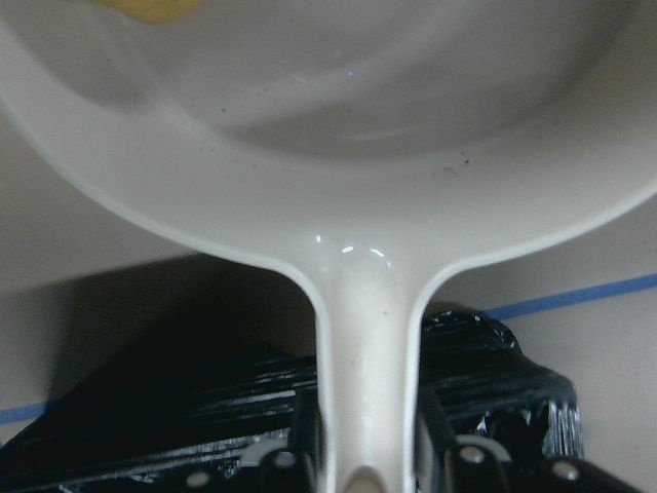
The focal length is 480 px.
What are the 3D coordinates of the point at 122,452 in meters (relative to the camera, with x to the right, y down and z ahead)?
(-0.095, 0.093, 0.217)

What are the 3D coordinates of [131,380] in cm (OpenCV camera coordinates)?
(-12.2, 8.2, 29.3)

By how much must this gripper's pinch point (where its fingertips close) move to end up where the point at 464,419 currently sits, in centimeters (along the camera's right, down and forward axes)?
(4.9, 2.0, 5.6)

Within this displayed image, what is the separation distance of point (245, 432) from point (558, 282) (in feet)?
0.74

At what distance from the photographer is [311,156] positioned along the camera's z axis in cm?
16.6

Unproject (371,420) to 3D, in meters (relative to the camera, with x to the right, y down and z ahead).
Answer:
(0.011, 0.047, 0.131)

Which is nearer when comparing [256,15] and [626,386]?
[256,15]

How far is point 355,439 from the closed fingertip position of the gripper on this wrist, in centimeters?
2.9

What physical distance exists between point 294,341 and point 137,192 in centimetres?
19.8

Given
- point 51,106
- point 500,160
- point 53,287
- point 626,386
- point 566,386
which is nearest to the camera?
point 51,106

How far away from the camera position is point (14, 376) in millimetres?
307

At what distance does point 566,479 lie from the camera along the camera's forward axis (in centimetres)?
10.2

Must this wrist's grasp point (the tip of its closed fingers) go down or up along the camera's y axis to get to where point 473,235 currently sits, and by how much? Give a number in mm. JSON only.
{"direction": "up", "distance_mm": 61}

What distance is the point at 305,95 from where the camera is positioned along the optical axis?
0.17 m

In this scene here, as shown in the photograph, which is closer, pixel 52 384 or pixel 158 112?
pixel 158 112

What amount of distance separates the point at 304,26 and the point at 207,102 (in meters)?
0.04

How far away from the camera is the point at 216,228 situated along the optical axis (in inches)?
4.97

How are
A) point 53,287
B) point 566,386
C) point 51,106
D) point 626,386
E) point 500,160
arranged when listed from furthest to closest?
1. point 626,386
2. point 53,287
3. point 566,386
4. point 500,160
5. point 51,106

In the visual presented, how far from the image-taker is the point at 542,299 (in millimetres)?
321

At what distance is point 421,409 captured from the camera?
5.60 inches

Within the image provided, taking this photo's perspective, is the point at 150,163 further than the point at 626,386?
No

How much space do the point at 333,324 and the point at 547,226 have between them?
0.208 ft

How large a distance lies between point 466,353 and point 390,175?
143 mm

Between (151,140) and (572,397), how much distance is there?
0.706 feet

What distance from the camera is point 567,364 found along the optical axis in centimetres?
33.0

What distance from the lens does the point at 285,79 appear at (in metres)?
0.17

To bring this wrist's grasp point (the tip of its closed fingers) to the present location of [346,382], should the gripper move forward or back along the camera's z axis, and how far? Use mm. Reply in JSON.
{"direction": "back", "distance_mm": 32}
